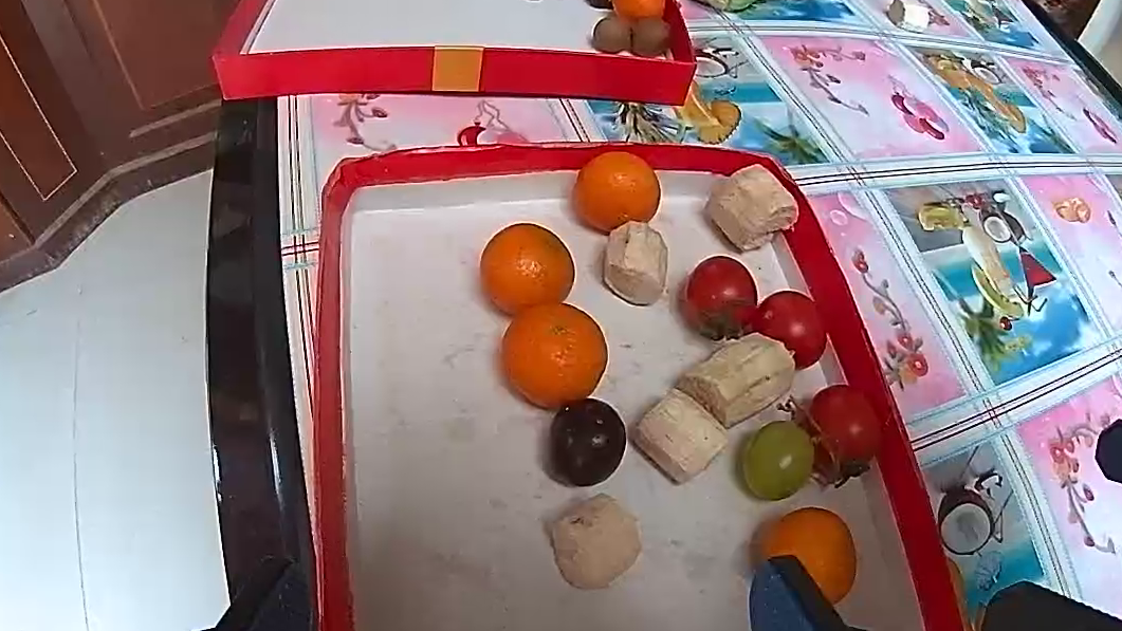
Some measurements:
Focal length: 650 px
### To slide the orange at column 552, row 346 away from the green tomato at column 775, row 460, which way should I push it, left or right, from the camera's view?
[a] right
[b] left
b

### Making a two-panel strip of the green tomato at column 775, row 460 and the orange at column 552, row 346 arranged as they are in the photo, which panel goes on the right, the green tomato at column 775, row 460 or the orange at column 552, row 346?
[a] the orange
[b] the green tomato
b

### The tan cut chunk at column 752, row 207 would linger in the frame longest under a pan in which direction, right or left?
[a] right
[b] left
a

